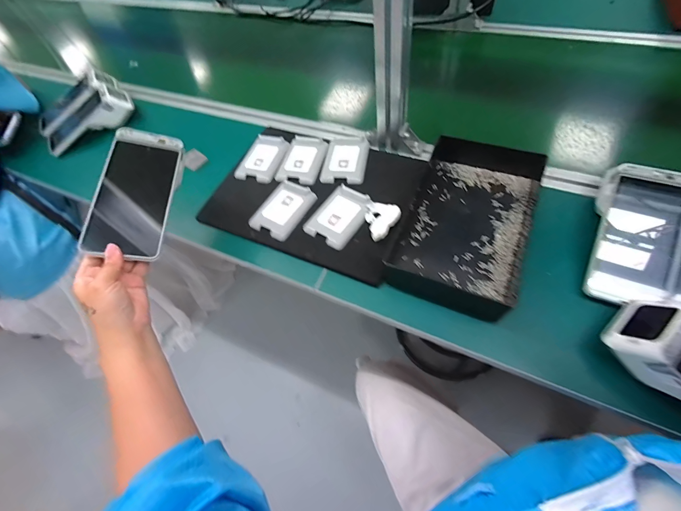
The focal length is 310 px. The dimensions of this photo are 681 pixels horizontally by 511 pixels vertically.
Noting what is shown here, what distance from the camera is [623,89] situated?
25.79 inches

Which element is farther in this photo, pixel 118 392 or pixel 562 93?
pixel 562 93

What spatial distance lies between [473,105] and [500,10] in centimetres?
35.3

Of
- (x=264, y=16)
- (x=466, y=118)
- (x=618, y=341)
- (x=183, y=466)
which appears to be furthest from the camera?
(x=264, y=16)

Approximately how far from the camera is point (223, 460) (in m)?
0.323

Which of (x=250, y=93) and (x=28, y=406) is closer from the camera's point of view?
(x=250, y=93)

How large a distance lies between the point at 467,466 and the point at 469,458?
0.014 metres

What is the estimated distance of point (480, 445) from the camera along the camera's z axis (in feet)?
1.799

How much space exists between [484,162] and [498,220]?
11.0cm

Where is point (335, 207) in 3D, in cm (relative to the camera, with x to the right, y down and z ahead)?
(-0.7, -7.9, 51.0)

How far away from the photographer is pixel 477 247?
452mm

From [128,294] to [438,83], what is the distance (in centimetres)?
91.6

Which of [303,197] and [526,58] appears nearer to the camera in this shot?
[303,197]

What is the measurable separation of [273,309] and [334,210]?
0.919 meters

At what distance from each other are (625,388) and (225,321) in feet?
4.155

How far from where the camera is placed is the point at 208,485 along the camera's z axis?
0.283m

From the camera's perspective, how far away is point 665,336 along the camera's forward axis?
316 mm

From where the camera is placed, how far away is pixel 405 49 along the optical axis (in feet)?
1.402

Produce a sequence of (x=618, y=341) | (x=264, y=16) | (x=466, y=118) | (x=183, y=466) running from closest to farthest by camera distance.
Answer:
(x=183, y=466) < (x=618, y=341) < (x=466, y=118) < (x=264, y=16)

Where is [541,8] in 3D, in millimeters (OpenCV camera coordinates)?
(512, -628, 797)

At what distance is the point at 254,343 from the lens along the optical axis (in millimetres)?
1318

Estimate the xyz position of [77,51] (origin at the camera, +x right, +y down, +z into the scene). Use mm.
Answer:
(-1508, -1173, 1805)

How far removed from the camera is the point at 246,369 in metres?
1.298
